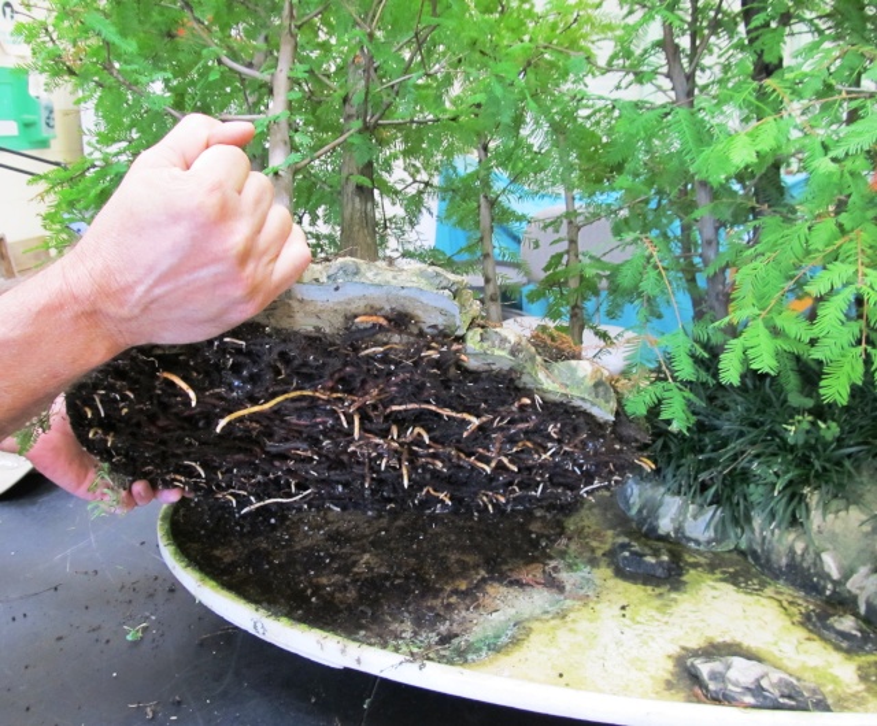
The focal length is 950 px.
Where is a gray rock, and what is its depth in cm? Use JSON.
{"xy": [374, 296], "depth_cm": 51.9}
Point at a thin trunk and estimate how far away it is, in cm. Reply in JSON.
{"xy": [702, 188], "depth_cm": 66.0}
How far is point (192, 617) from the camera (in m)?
0.635
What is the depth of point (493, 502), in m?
0.629
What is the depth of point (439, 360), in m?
0.531
